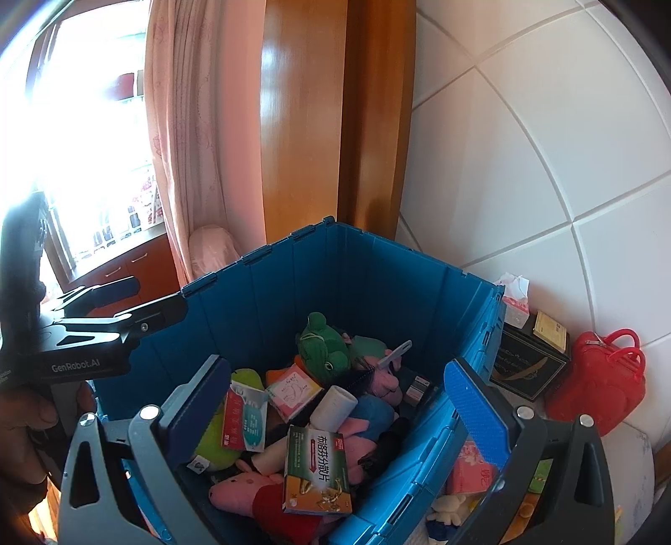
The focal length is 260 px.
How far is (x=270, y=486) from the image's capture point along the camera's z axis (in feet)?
0.924

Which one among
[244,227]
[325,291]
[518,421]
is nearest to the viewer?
[518,421]

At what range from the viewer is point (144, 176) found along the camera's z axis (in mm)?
1081

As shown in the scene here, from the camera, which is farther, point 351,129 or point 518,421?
point 351,129

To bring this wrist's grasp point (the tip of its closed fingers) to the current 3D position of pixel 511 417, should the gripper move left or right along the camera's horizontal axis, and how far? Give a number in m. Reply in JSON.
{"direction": "right", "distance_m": 0.062}

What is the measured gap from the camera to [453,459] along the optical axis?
0.602 feet

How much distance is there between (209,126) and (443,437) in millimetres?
1419

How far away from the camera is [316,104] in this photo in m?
0.504

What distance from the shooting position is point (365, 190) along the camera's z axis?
0.605 meters

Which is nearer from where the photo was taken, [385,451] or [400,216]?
[385,451]

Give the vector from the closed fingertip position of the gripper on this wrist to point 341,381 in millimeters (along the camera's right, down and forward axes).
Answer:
(10, 145, 320)

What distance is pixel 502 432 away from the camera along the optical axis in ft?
0.207

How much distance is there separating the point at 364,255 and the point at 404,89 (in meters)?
0.391

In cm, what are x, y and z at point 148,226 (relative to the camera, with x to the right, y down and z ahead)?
(-114.6, -34.7, 124.1)

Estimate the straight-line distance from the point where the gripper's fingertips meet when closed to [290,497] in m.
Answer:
0.255

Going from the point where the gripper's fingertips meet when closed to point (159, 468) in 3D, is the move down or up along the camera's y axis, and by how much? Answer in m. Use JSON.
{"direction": "down", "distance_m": 0.016}

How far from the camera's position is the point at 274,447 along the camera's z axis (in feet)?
1.150

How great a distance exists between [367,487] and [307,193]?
67.1 cm

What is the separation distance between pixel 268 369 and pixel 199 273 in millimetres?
786

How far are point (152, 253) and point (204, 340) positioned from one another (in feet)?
3.515

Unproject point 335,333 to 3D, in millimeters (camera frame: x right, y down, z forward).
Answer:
(0, 98, 499)

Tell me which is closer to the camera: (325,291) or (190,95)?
(325,291)

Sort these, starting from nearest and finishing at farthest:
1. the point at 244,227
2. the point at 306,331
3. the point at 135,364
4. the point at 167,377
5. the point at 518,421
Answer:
the point at 518,421
the point at 135,364
the point at 167,377
the point at 306,331
the point at 244,227

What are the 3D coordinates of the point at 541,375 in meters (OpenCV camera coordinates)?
(0.510, 0.228, 0.454)

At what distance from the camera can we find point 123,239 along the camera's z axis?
1.076 meters

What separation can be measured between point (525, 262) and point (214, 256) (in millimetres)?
1184

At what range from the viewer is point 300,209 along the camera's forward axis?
2.307ft
